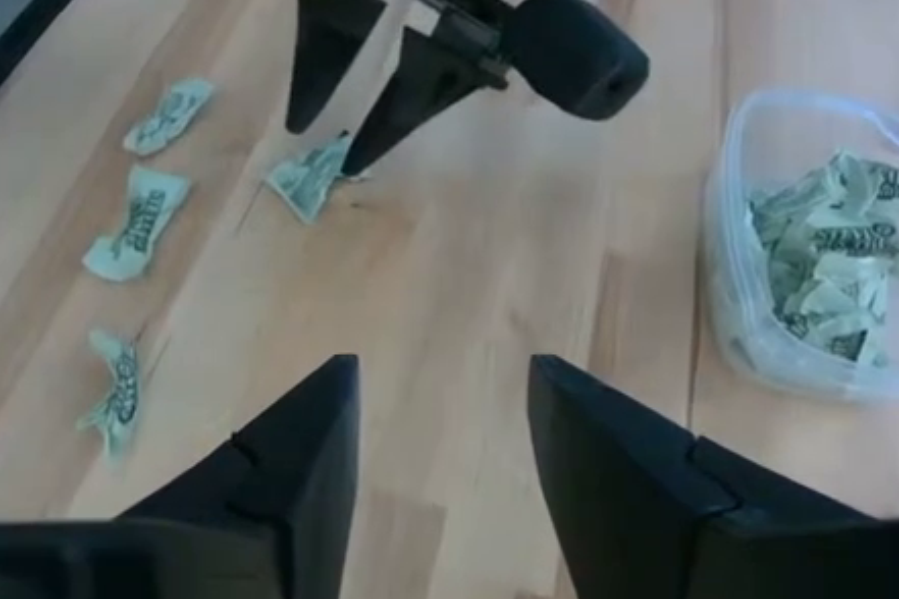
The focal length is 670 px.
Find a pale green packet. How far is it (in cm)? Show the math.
Position in the image: (121, 253)
Opposite edges: (106, 280), (164, 174)
Apparent size = sqrt((164 - 106)^2 + (280 - 174)^2) = 121 px
Real size: about 5.6 cm
Distance = focal length * real size / apparent size = 670 * 5.6 / 121 = 31.0 cm
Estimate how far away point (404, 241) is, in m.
0.305
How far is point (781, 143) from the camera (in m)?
0.347
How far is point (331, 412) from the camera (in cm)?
8.4
